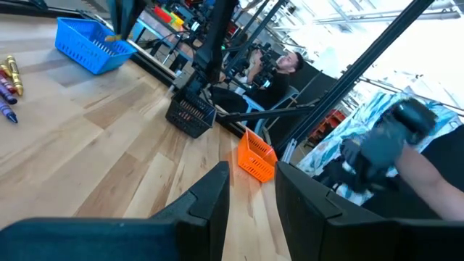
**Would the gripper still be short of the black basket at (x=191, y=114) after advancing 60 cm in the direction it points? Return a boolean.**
False

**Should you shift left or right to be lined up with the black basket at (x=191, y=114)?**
Left.

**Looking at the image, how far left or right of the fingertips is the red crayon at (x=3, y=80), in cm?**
Left by 31 cm.

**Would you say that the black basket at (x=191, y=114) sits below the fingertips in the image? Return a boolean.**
False.

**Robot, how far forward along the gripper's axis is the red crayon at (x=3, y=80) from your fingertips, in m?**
About 0.21 m.

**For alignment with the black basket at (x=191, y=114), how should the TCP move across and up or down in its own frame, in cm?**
Left by 11 cm, then down by 9 cm.

